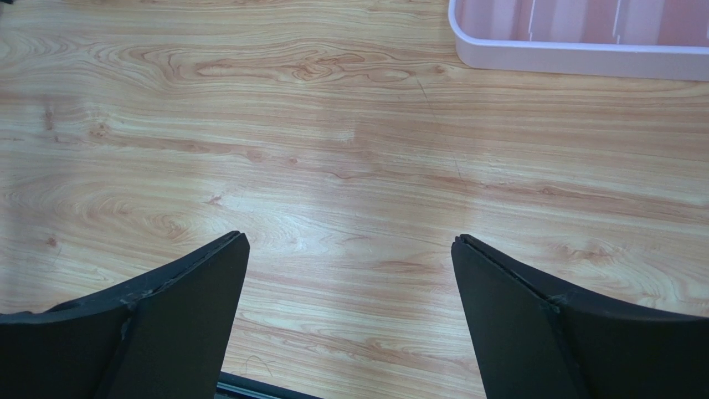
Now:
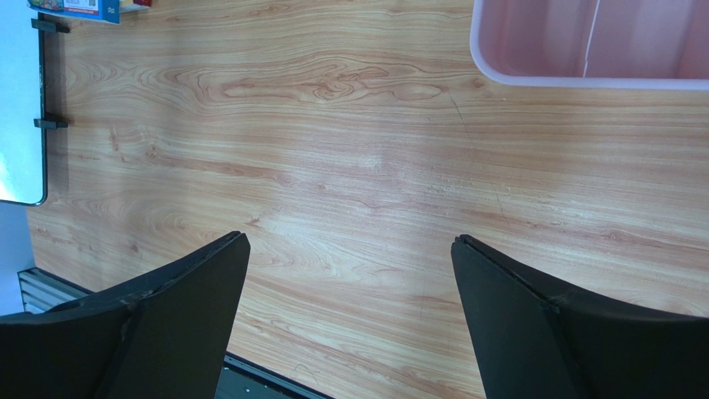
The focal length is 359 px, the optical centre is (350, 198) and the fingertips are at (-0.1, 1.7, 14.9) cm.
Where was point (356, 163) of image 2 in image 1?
[330, 137]
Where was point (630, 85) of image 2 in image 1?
[563, 45]
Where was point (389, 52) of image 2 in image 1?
[365, 42]
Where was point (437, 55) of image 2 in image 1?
[407, 46]
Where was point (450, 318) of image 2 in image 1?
[415, 280]
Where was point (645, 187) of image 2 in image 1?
[566, 150]
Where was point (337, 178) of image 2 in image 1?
[309, 152]
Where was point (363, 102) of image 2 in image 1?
[339, 83]
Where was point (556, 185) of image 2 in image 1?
[502, 151]
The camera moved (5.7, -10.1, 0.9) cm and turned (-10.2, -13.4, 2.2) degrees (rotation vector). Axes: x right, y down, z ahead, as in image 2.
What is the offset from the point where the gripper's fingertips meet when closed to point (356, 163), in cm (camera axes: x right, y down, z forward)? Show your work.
Same point in image 1: (330, 137)
Lens distortion: small
Without the rotation = (330, 137) rotated by (10.2, 13.4, -2.2) degrees = (412, 66)
Shift in y = 66 - 163 = -97 px
Pixels from centre = 66 - 198 = -132 px
Depth = (focal length · move down - pixels from centre · move ahead) / shift = (359 · (-10.1) - (-132) · 0.9) / (-97) = (-3625.9 - (-118.8)) / (-97) = -3507.1 / (-97) = 36.2 cm
Right of the camera = (x - centre x) · depth / focal length = (356 - 350) · 36.2 / 359 = 0.6 cm
Down from the camera = (y - centre y) · depth / focal length = (163 - 198) · 36.2 / 359 = -3.5 cm
Offset = (right, down, depth) - fingertips = (0.6, -3.5, 36.2) - (-0.1, 1.7, 14.9) = (0.7, -5.2, 21.3) cm
Would the fingertips close on that exact spot? no
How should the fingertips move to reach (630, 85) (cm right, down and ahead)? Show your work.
Same point in image 1: (563, 45)
Lens distortion: small
Without the rotation = (563, 45) rotated by (10.2, 13.4, -2.2) degrees = (725, -95)
Shift in y = -95 - 85 = -180 px
Pixels from centre = -95 - 198 = -293 px
Depth = (focal length · move down - pixels from centre · move ahead) / shift = (359 · (-10.1) - (-293) · 0.9) / (-180) = (-3625.9 - (-263.7)) / (-180) = -3362.2 / (-180) = 18.7 cm
Right of the camera ≈ 14.8 cm
Down from the camera ≈ -6.0 cm
Offset = (right, down, depth) - fingertips = (14.8, -6.0, 18.7) - (-0.1, 1.7, 14.9) = (14.9, -7.7, 3.8) cm
Would the fingertips close on that exact spot? no
